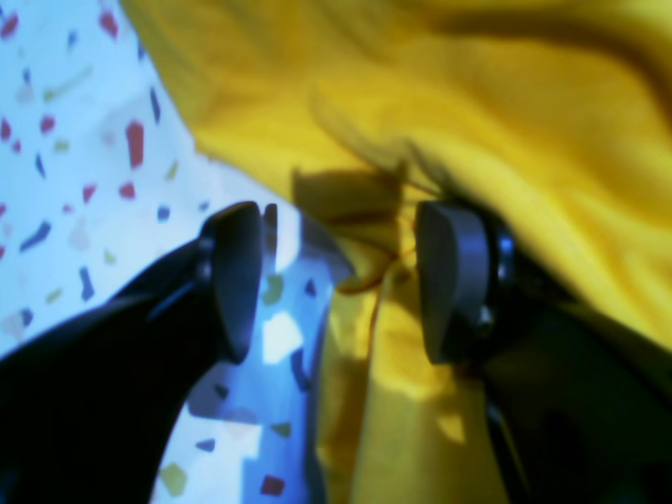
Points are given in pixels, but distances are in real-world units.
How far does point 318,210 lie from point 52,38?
0.161 metres

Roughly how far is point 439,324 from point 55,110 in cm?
19.6

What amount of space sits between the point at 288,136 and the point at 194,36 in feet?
0.184

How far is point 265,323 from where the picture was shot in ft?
0.472

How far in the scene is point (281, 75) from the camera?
0.484ft

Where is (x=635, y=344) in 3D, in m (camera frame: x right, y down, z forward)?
(0.048, 0.015, 0.058)

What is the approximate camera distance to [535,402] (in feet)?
0.239

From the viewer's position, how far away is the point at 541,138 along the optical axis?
0.121 metres

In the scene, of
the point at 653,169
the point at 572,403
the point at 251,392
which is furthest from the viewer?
the point at 251,392

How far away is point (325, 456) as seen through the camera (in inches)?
5.05

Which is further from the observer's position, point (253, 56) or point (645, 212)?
point (253, 56)

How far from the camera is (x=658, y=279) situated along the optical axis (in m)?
0.103

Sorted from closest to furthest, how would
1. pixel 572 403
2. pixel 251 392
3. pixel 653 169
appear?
pixel 572 403, pixel 653 169, pixel 251 392

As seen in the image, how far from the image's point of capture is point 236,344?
0.311ft

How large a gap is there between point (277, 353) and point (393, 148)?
0.084 metres

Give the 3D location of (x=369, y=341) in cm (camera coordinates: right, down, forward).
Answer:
(1.1, 2.9, 12.0)

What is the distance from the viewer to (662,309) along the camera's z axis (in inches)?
3.92

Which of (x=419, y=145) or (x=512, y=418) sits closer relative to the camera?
(x=512, y=418)

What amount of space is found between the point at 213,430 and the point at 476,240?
12.3cm

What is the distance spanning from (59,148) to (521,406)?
0.208m

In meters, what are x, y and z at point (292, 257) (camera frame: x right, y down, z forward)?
(-0.016, 0.002, 0.143)

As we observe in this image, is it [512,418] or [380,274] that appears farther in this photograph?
[380,274]

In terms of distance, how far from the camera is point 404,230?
0.394 ft
